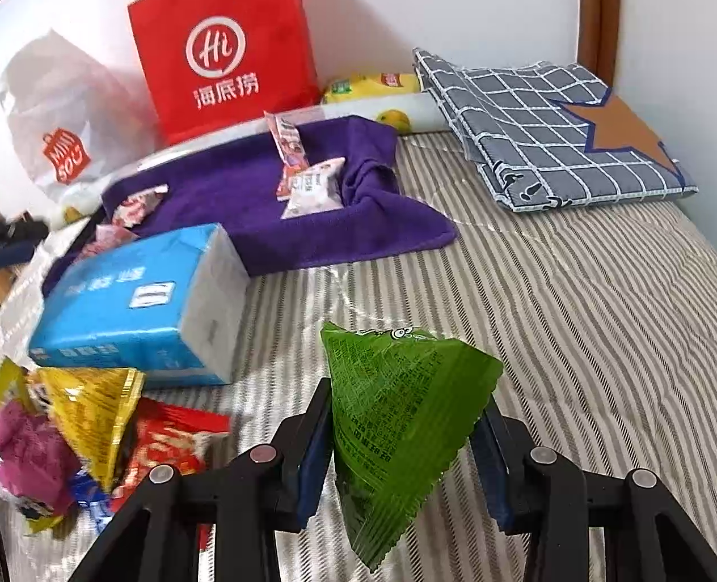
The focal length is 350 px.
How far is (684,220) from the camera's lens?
0.231 meters

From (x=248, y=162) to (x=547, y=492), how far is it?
1.327 ft

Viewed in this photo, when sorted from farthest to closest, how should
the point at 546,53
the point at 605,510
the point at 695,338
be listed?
the point at 546,53
the point at 695,338
the point at 605,510

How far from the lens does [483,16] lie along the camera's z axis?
0.402 metres

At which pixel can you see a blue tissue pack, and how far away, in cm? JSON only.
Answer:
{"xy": [135, 304], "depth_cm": 15.6}

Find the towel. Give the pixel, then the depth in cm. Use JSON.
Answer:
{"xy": [264, 239], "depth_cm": 22.3}

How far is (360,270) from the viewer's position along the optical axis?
0.761 feet

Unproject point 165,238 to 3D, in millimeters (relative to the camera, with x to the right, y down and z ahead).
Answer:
(-120, -32, 191)

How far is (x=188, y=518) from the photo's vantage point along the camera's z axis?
0.209ft

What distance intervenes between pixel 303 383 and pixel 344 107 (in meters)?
0.324

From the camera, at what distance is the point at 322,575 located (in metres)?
0.110

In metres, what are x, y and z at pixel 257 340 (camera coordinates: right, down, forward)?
(-0.061, 0.029, 0.204)

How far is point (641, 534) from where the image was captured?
1.51 inches

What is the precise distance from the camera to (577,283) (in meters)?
0.196

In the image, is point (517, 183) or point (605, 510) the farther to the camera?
point (517, 183)

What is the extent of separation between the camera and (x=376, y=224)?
0.739 ft

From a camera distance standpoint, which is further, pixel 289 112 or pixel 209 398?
pixel 289 112

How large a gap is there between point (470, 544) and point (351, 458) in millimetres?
77

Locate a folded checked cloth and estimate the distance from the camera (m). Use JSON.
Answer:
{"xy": [556, 129], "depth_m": 0.302}

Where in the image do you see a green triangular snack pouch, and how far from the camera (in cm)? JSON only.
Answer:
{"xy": [402, 424], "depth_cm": 7.5}

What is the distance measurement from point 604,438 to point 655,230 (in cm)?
21.5
